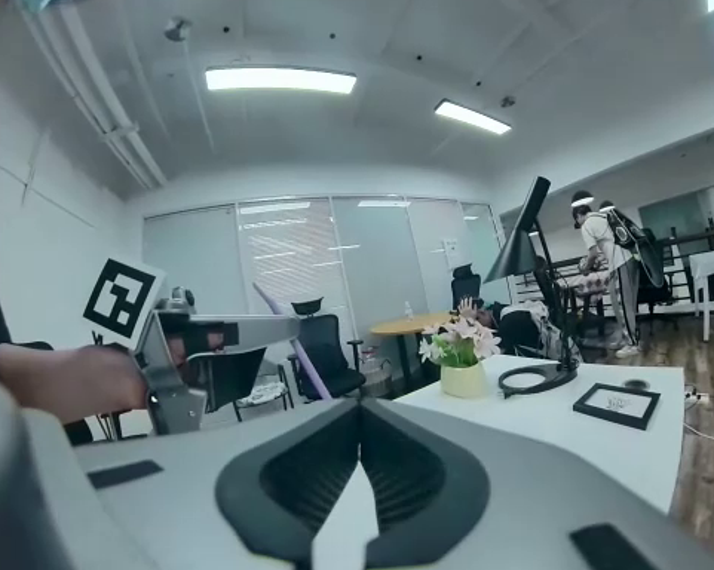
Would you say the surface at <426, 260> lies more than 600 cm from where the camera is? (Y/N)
N
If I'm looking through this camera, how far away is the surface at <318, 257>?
about 257 cm
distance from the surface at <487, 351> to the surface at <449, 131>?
about 404 cm
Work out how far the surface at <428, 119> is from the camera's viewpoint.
about 291 cm
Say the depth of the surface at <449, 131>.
about 320 cm
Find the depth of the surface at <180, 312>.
about 15 cm
